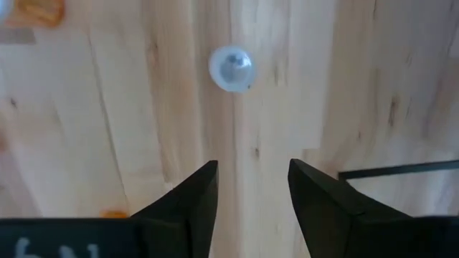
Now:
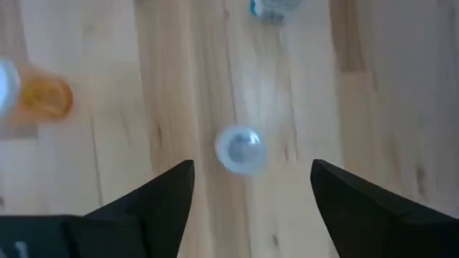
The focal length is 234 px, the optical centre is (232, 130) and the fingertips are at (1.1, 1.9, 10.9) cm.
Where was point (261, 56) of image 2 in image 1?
out of view
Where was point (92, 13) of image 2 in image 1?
out of view
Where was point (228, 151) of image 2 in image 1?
[221, 70]
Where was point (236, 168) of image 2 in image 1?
[227, 87]
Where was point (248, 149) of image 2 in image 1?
[239, 70]
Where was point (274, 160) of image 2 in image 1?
[264, 83]
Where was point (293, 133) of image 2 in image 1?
[285, 58]
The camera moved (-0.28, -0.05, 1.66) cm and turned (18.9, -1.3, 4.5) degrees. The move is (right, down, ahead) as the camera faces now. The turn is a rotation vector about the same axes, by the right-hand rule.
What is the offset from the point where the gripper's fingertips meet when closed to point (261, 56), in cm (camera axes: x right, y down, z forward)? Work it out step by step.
Same point in image 1: out of view, so can't triangulate
Depth ≈ 21.0 cm
Right of the camera = (x - centre x) · depth / focal length = (261 - 232) · 21.0 / 234 = 2.6 cm
Down from the camera = (y - centre y) · depth / focal length = (56 - 130) · 21.0 / 234 = -6.6 cm
Offset = (right, down, depth) - fingertips = (2.6, -6.6, 21.0) - (1.1, 1.9, 10.9) = (1.5, -8.5, 10.1) cm
If I closed now, would that point be between the fingertips? no
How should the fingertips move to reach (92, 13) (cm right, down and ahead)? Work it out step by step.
Same point in image 1: out of view, so can't triangulate
Depth ≈ 19.6 cm
Right of the camera ≈ -12.0 cm
Down from the camera ≈ -9.9 cm
Offset = (right, down, depth) - fingertips = (-12.0, -9.9, 19.6) - (1.1, 1.9, 10.9) = (-13.1, -11.8, 8.7) cm
If I closed now, would that point be between the fingertips? no
